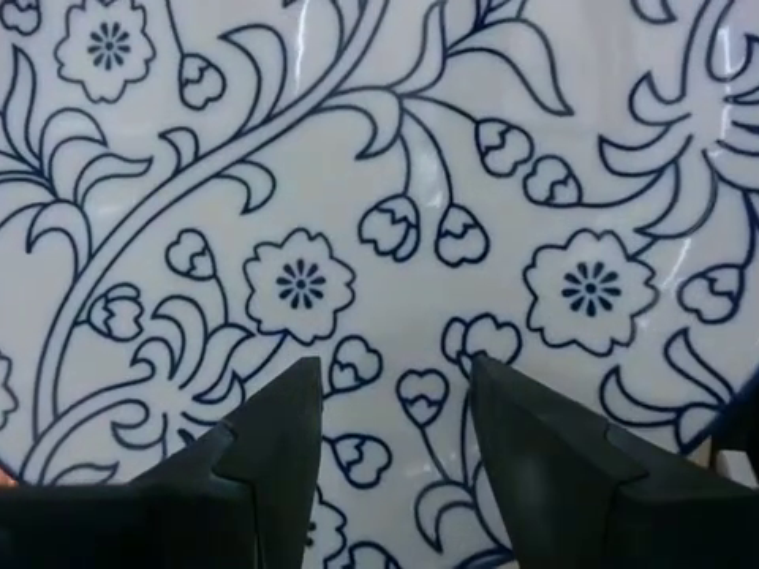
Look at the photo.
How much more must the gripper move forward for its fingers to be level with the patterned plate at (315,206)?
Approx. 1.5 centimeters.

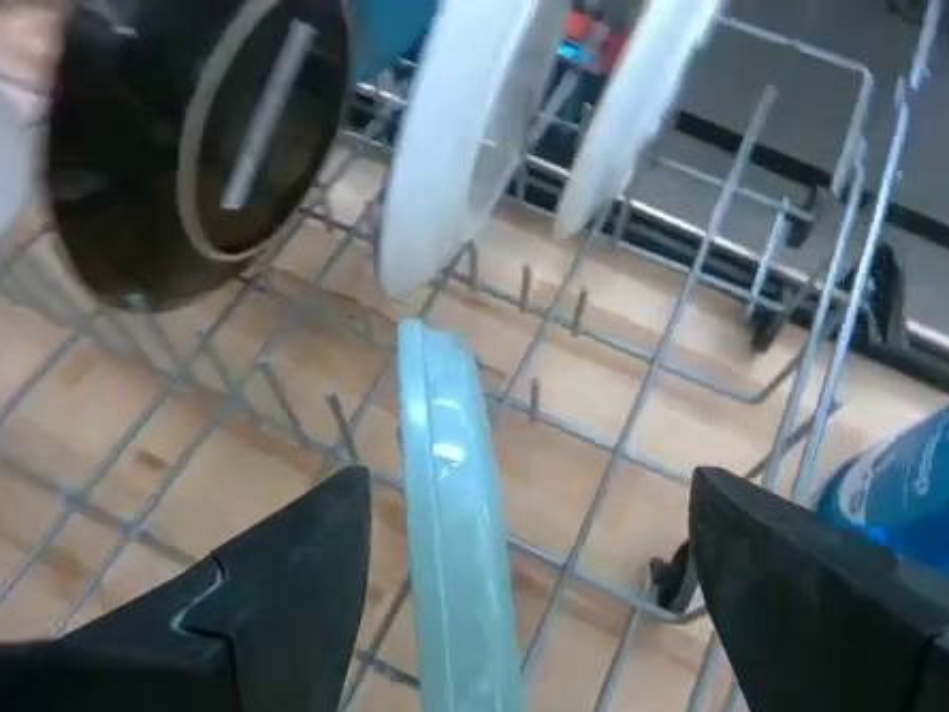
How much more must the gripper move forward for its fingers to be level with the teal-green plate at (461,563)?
Approx. 3.1 centimeters.

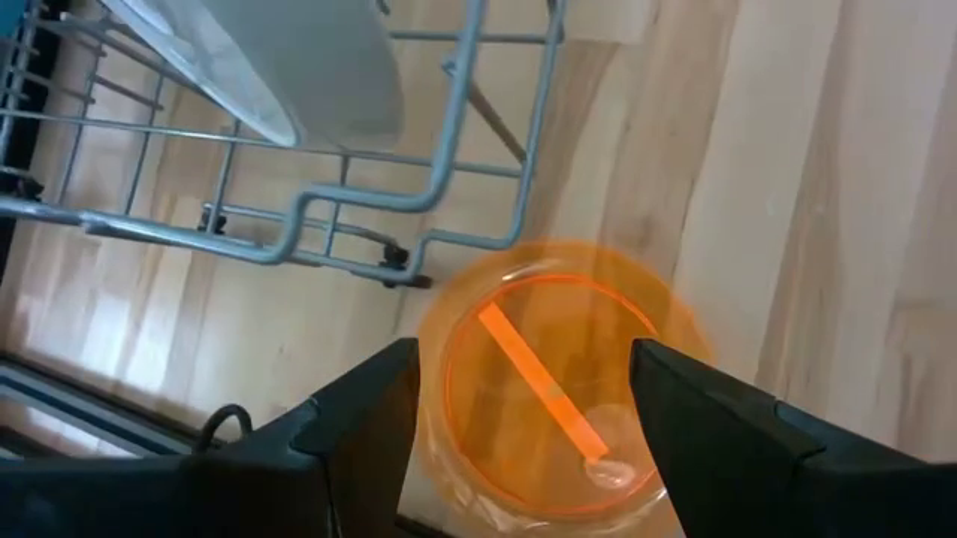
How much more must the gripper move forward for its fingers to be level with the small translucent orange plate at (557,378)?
Approx. 12.2 centimeters.

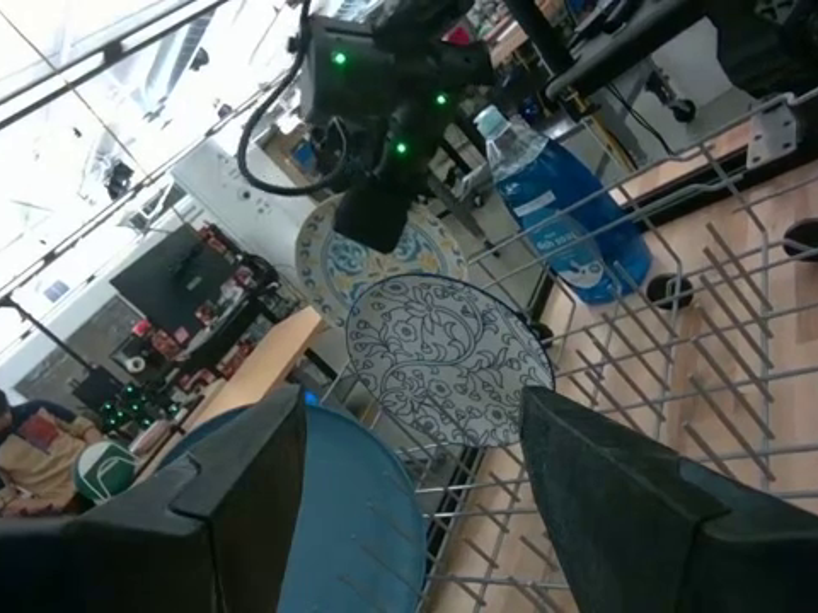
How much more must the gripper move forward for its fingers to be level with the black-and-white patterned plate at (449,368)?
Approx. 39.4 centimeters.

